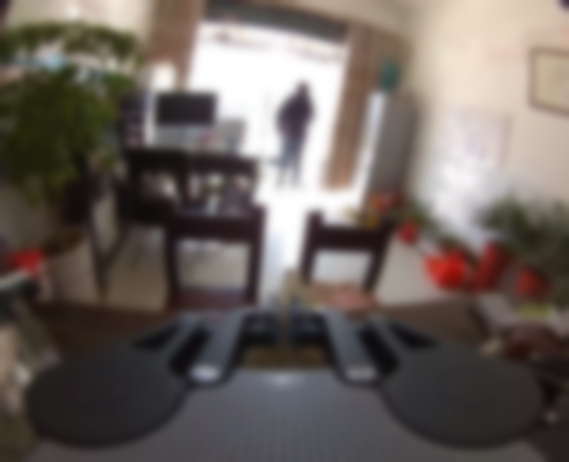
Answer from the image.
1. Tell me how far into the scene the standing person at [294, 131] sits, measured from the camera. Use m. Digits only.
3.44
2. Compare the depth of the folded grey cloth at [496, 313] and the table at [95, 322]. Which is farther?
folded grey cloth
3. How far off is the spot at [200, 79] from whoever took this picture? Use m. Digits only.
2.94
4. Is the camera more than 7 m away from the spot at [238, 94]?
no
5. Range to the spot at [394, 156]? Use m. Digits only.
3.32
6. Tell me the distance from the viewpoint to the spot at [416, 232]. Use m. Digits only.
2.92
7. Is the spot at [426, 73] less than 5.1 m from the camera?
yes
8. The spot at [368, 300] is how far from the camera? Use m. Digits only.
1.16
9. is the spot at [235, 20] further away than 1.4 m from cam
yes
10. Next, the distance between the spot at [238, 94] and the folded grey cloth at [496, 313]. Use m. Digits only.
3.56
